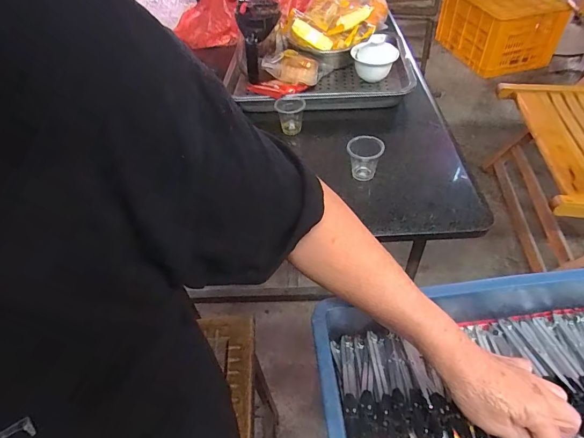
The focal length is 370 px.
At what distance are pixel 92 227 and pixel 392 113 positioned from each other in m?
0.592

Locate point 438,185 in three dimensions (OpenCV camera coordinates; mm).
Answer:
(211, -48, 530)

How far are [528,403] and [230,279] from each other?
25.5 centimetres

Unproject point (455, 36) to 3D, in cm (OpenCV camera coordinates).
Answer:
(75.3, -84.1, 170.0)

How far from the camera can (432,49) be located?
1.721m

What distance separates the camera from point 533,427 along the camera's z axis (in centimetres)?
29.3

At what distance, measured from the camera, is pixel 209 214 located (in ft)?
0.702

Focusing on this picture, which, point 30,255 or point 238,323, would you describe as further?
point 238,323

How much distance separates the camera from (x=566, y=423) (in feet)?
0.995

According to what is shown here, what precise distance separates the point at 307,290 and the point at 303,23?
57.2 cm

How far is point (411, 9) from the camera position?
1.538 metres

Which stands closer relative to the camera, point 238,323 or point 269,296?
point 238,323

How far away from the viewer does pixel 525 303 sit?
41.4cm

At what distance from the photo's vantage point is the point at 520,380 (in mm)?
304

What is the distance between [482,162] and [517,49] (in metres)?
0.662

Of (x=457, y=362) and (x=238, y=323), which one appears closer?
(x=457, y=362)

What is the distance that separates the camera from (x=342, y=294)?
1.077 feet

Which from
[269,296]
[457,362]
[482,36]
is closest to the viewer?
[457,362]

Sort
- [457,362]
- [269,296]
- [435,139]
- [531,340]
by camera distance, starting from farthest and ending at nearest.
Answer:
[269,296], [435,139], [531,340], [457,362]

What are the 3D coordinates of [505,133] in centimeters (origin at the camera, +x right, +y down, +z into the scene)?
(78.0, -31.0, 134.7)

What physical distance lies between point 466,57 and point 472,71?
3.51 inches

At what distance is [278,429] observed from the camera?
31.64 inches

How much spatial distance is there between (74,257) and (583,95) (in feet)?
3.893
